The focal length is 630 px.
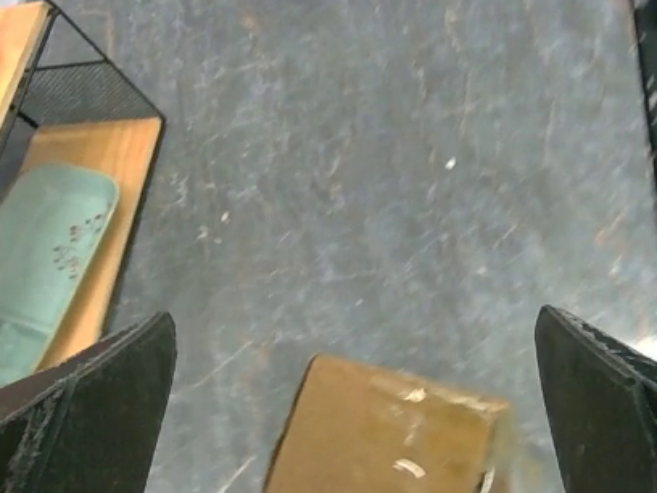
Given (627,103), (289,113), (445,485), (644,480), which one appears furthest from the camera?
(289,113)

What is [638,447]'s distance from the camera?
9.2 centimetres

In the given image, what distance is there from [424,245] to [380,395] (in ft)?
0.94

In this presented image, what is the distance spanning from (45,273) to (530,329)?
42.1cm

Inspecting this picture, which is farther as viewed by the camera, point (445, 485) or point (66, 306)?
point (66, 306)

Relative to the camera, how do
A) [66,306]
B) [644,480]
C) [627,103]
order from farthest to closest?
[66,306], [627,103], [644,480]

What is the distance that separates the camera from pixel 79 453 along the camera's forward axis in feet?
0.34

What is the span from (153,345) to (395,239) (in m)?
0.38

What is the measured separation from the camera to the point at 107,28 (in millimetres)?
743

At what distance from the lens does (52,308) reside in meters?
0.56

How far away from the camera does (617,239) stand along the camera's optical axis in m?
0.44

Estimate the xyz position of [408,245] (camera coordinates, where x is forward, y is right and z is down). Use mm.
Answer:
(497, 63, -1)

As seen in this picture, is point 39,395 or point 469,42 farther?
point 469,42

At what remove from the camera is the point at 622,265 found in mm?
434

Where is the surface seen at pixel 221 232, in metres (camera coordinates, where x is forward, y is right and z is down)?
(0.564, -0.094, -0.012)

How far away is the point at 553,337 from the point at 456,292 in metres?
0.34

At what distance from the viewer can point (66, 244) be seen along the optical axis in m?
0.59

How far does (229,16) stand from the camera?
0.68 meters

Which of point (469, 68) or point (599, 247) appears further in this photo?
point (469, 68)

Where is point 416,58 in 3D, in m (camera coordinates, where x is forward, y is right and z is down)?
(0.572, 0.080, -0.171)

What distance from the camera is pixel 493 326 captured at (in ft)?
1.47

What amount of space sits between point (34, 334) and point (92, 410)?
49.2 cm

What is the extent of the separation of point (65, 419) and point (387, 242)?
416mm
